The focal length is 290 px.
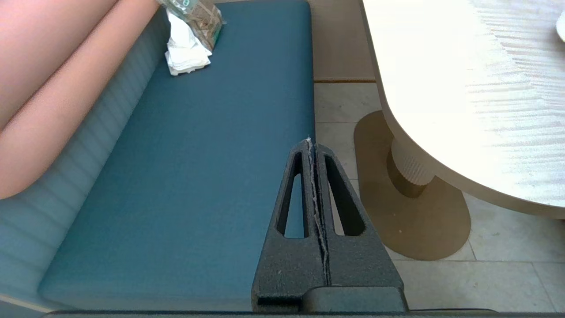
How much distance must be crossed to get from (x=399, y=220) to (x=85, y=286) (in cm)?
99.3

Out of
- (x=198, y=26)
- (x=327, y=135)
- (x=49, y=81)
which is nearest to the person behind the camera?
(x=49, y=81)

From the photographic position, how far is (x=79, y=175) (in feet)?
2.136

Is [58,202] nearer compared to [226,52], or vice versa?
[58,202]

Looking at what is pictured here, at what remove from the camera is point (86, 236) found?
0.611 m

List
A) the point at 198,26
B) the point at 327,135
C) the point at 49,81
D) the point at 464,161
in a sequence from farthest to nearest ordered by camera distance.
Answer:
the point at 327,135 → the point at 198,26 → the point at 49,81 → the point at 464,161

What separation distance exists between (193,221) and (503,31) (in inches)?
25.83

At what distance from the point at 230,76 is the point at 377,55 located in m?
0.587

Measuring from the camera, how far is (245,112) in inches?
31.91

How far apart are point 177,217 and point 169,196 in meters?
0.061

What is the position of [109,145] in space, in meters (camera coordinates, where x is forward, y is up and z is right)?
(0.746, 0.042, -0.449)

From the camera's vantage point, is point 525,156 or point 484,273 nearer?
point 525,156

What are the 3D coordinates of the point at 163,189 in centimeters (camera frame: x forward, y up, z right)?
(67.0, -6.4, -27.5)

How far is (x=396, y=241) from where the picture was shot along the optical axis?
1.055 m

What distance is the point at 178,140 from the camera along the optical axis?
0.761 m

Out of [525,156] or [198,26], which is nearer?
[525,156]

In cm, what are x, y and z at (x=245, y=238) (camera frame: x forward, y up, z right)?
(58.7, -15.4, -7.6)

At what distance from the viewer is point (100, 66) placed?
64.0 cm

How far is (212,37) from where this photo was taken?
3.324 ft

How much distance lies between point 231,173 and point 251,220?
0.133m

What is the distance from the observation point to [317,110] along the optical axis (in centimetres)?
155.9

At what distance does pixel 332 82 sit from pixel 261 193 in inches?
47.77

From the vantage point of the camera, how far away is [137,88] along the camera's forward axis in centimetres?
87.4
